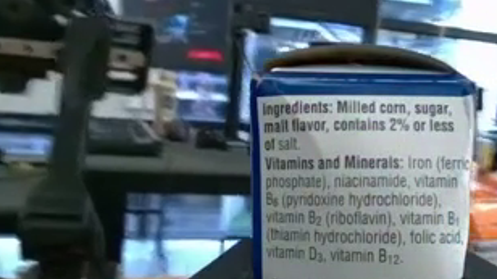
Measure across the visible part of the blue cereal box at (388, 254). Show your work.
Physical span ≈ 3.5 cm
Opposite edges: (255, 254), (463, 254)
Apparent span = 463 - 255 = 208 px
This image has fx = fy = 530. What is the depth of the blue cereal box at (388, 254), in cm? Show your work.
Distance = focal length * physical span / apparent span = 530 * 3.5 / 208 = 8.9 cm
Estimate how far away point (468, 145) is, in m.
0.09
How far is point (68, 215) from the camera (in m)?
0.60
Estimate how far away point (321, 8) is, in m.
3.59
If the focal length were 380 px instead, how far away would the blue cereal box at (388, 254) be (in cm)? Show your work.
Distance = focal length * physical span / apparent span = 380 * 3.5 / 208 = 6.4 cm
